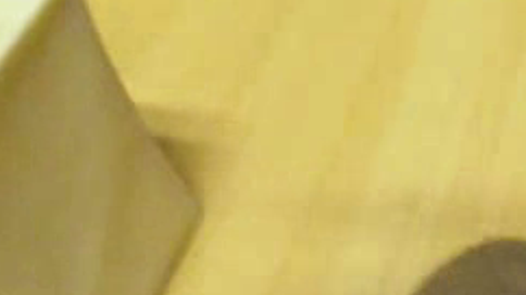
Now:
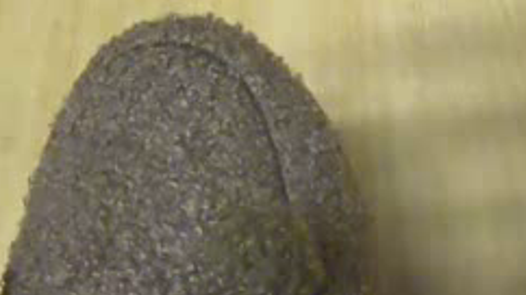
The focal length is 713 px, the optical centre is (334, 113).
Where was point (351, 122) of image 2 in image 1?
out of view
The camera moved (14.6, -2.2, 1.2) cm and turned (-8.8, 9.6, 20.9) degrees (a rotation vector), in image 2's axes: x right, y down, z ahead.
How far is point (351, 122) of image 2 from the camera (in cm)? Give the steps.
Same point in image 1: out of view, so can't triangulate
Depth by eye ≈ 29.2 cm
